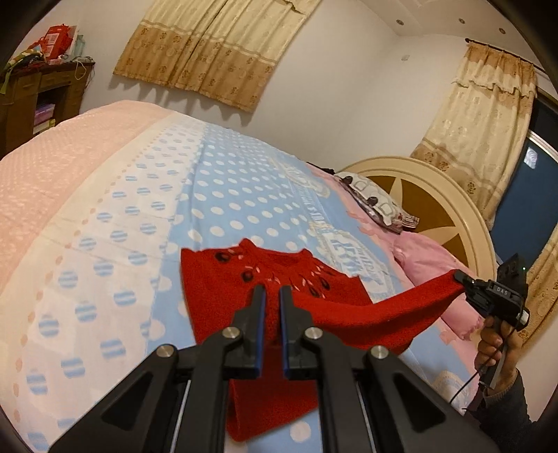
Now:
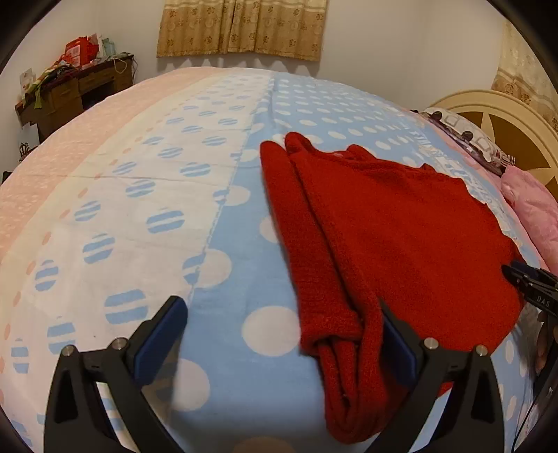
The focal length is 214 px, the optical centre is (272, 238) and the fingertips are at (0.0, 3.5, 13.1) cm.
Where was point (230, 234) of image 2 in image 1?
[162, 310]
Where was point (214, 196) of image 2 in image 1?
[151, 282]
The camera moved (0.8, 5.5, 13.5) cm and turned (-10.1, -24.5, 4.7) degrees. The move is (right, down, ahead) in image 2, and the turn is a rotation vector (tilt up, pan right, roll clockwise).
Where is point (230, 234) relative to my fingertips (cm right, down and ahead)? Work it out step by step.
Same point in image 1: (162, 310)
Lens distortion: too large to triangulate
Estimated depth ≈ 14.7 cm
Right of the camera = (x - centre x) * depth / focal length = (230 - 272) * 14.7 / 214 = -2.9 cm
Down from the camera = (y - centre y) * depth / focal length = (234 - 238) * 14.7 / 214 = -0.3 cm
From the fingertips = (right, down, depth) - fingertips = (-2.9, -0.3, 14.7) - (0.0, 3.5, 13.1) = (-2.9, -3.8, 1.6) cm
Between the fingers? no
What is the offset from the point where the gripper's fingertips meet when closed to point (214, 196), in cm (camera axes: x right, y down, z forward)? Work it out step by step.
Same point in image 1: (151, 282)
Lens distortion: too large to triangulate
Estimated depth ≈ 17.2 cm
Right of the camera ≈ -4.9 cm
Down from the camera ≈ -3.5 cm
From the fingertips = (right, down, depth) - fingertips = (-4.9, -3.5, 17.2) - (0.0, 3.5, 13.1) = (-4.9, -7.0, 4.1) cm
Between the fingers? no
